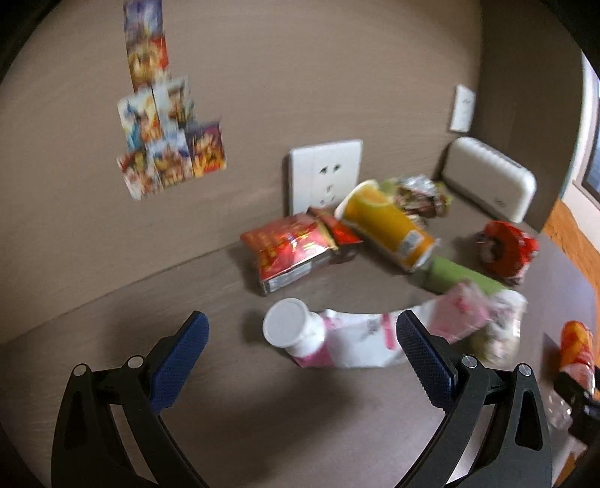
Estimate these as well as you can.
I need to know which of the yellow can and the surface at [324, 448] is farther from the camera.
The yellow can.

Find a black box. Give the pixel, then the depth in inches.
Black box not found.

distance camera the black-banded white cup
Not in this picture.

